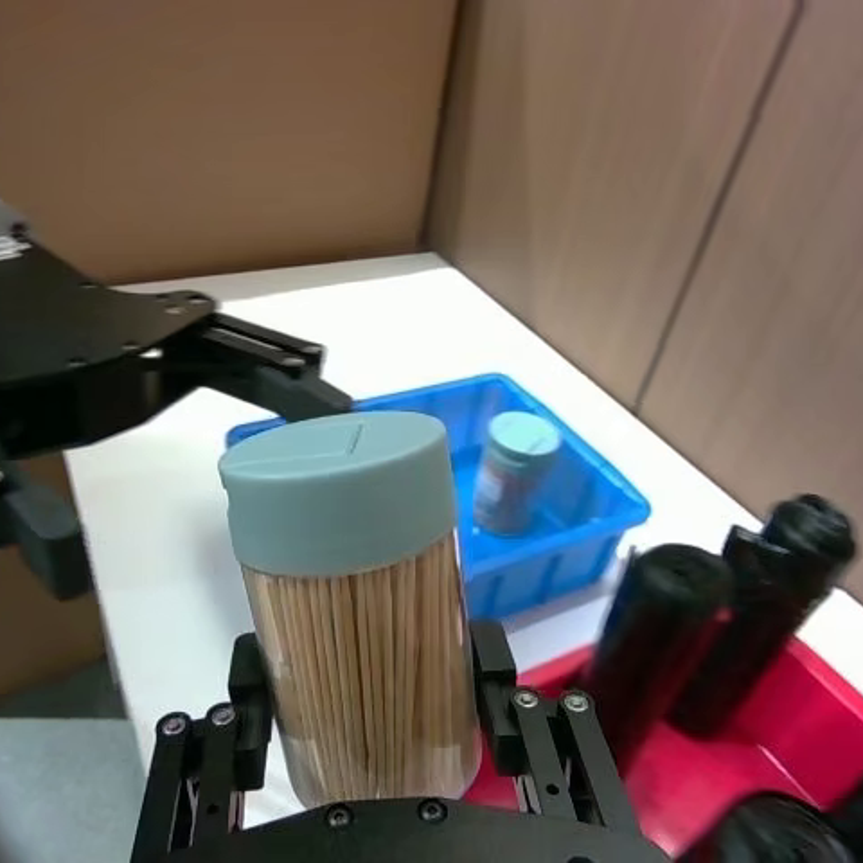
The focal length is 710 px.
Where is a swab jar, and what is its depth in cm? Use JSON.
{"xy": [355, 594], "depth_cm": 12.8}
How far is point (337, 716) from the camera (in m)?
0.135
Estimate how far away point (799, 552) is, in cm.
32.7
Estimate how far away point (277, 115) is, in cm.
74.7
